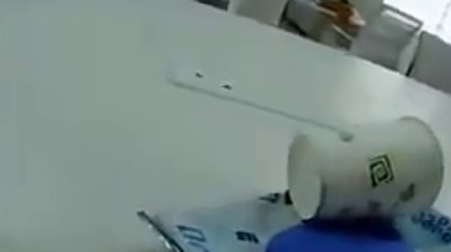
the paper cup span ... 0.099 meters
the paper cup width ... 0.054 meters
